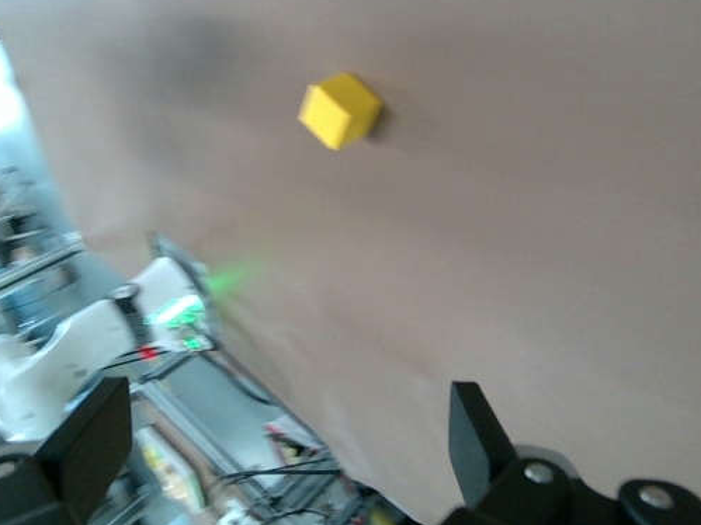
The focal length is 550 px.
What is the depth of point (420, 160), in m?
0.533
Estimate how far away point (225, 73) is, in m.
0.704
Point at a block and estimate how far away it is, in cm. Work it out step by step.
Location: (339, 110)
Edge pixels: (315, 84), (364, 134)
Size in the image = sqrt((364 - 315)^2 + (134 - 84)^2) = 70 px
Actual size: about 7.1 cm
Distance from the camera = focal length * actual size / size in the image = 550 * 7.1 / 70 = 55.8 cm
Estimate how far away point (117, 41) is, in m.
0.885
